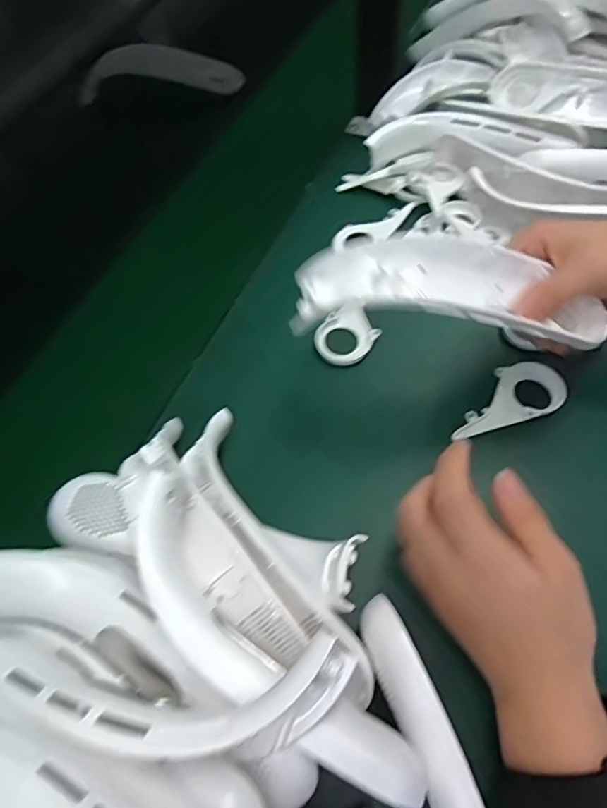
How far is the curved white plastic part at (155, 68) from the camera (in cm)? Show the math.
Edges: (81, 87), (244, 76)
True size ≈ 20.3 cm
Apparent size = √((244 - 81)² + (87 - 76)²) = 163 px
Focal length ≈ 530 px
Depth = focal length × true size / apparent size = 530 × 20.3 / 163 = 66.0 cm
